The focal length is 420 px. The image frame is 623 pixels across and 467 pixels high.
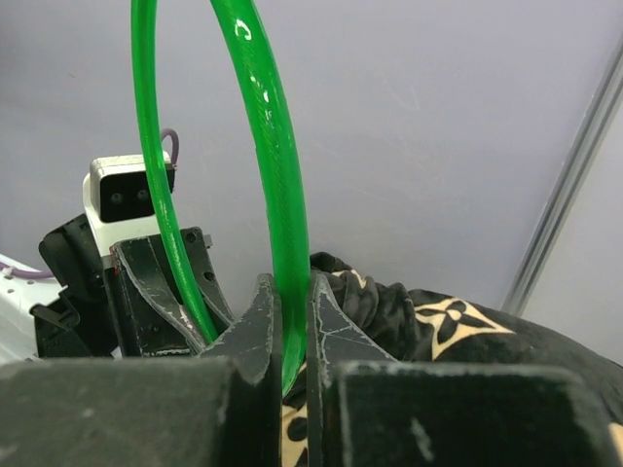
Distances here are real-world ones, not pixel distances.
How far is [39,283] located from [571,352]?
0.64 meters

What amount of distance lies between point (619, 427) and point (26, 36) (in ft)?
2.89

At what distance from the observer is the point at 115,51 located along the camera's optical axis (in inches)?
22.78

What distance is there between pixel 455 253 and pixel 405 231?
12.4 cm

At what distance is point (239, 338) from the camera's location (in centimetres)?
8.8

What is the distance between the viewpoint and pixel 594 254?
74.4 cm

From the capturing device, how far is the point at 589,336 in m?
0.75

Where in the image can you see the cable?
[275, 146]

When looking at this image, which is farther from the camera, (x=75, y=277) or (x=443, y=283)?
(x=443, y=283)

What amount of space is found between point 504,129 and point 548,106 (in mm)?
80

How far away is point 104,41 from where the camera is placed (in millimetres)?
571

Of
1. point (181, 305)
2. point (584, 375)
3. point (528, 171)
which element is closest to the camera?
point (181, 305)

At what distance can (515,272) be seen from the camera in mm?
890

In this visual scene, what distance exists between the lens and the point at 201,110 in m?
0.64

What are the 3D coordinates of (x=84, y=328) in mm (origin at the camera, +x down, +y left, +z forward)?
(84, 201, 366)

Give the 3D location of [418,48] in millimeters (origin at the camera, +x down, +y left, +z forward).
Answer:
(-283, -162, 645)

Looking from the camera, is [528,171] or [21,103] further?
[528,171]

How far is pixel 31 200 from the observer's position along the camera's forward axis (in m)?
0.66
